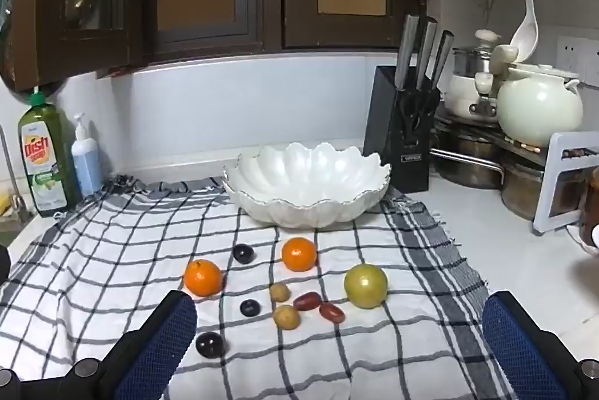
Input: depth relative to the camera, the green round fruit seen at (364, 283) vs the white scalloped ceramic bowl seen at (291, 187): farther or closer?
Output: closer
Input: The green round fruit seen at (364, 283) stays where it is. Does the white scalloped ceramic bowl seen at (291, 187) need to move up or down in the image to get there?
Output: down
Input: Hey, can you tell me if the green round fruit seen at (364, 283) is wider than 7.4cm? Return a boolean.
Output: false
